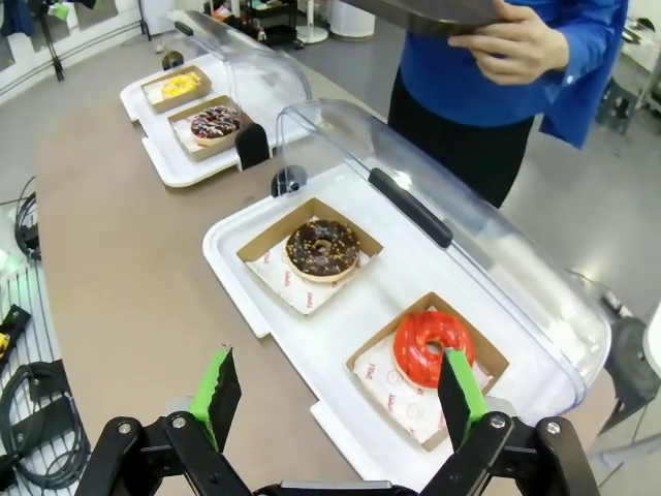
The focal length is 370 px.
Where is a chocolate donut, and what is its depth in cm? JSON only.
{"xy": [322, 248], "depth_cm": 47.8}
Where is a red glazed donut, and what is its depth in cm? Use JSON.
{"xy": [441, 330], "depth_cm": 40.0}
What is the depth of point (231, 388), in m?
0.13
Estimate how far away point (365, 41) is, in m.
2.90
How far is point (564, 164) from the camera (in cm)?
207.8
